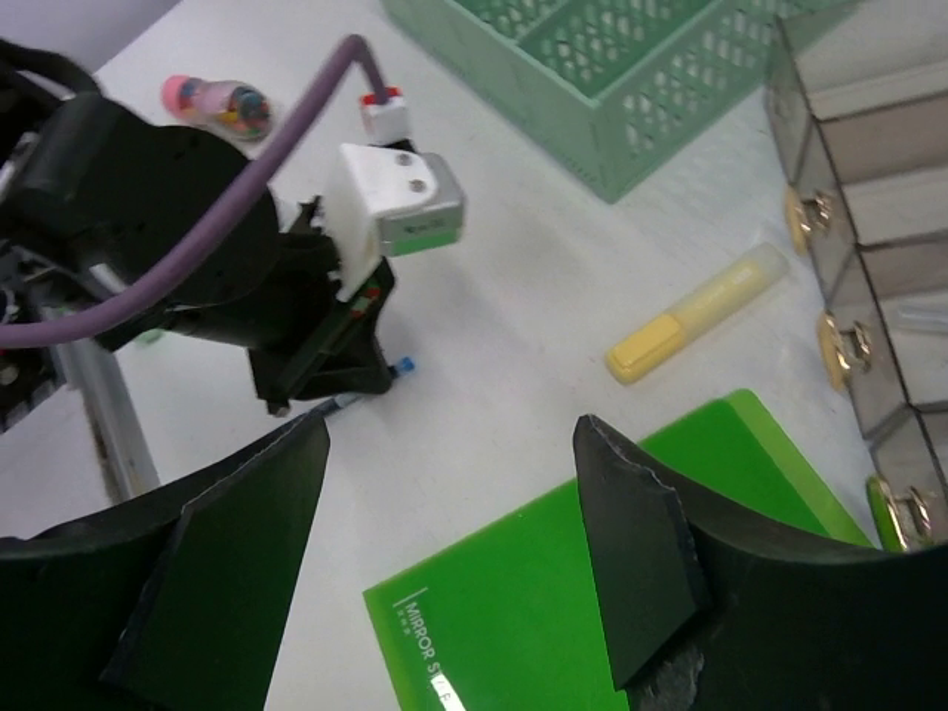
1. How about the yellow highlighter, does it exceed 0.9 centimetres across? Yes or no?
yes
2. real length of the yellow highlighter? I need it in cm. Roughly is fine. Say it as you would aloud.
twelve centimetres
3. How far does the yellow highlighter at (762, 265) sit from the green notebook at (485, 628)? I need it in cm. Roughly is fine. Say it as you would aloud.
twenty-six centimetres
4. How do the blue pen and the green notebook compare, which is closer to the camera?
the green notebook
